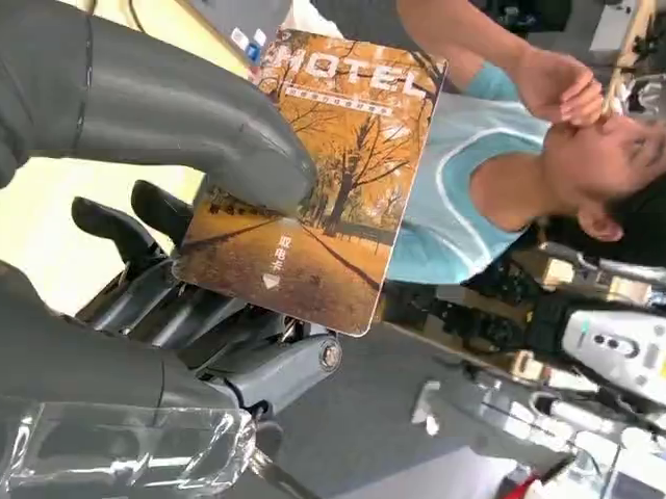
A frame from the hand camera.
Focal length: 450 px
closer one (the surface at (x=615, y=160), the surface at (x=119, y=199)) ... surface at (x=119, y=199)
distance from camera to the surface at (x=658, y=152) (cm) ... 59
depth of the surface at (x=645, y=138) (cm) ... 60
the surface at (x=615, y=160) → the surface at (x=658, y=152) length (cm) ... 4
